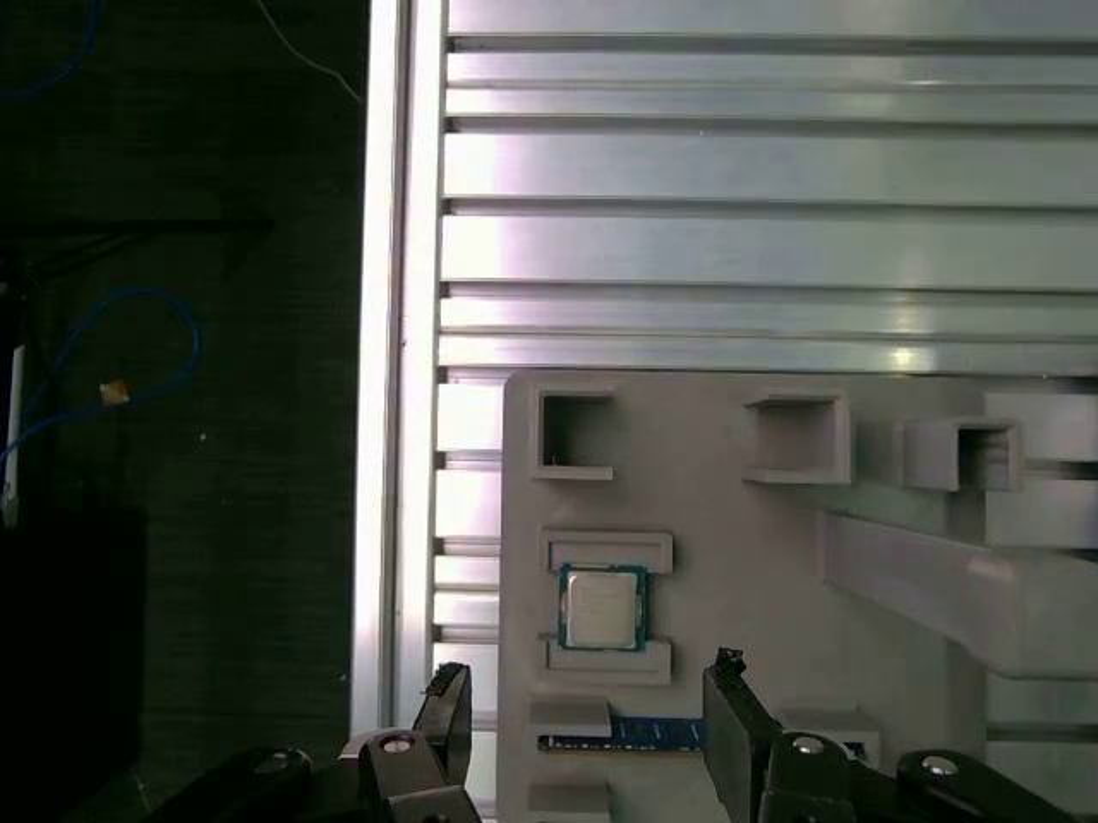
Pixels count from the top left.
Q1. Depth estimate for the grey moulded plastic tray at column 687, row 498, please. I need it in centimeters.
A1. 30.7

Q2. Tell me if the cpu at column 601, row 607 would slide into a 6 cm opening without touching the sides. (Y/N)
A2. Y.

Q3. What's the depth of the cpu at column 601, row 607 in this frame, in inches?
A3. 11.5

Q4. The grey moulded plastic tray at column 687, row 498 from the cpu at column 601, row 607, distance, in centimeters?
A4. 6.2

